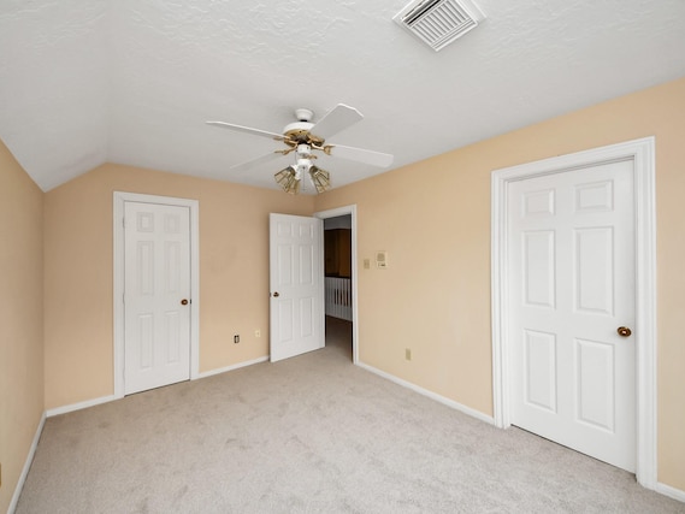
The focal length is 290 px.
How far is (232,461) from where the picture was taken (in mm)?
2019

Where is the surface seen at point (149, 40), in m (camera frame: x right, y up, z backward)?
(-0.82, 0.93, -1.27)

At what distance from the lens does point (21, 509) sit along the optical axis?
5.43ft

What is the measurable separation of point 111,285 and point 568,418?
13.5 feet

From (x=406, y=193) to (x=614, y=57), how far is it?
1837mm

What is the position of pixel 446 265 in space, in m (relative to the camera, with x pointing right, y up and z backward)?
(0.97, -0.08, -2.76)

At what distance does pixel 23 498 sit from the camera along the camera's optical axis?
67.9 inches

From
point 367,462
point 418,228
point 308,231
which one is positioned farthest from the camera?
point 308,231

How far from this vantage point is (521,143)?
2236 mm

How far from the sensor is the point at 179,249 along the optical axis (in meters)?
3.36

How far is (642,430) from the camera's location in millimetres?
1745

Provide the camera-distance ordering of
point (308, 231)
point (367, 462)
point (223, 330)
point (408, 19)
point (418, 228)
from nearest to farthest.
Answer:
1. point (408, 19)
2. point (367, 462)
3. point (418, 228)
4. point (223, 330)
5. point (308, 231)

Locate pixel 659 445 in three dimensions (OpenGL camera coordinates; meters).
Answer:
(1.85, -1.10, -1.70)

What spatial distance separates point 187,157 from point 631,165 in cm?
343

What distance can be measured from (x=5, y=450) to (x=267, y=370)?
2232 millimetres

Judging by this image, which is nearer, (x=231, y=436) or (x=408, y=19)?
(x=408, y=19)

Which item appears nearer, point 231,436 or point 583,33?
point 583,33

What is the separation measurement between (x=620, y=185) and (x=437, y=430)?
85.1 inches

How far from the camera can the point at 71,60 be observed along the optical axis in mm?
1274

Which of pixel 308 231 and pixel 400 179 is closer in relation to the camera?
pixel 400 179

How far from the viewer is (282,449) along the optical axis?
7.00ft

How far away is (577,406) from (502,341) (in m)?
0.61

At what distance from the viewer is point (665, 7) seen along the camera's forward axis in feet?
3.76
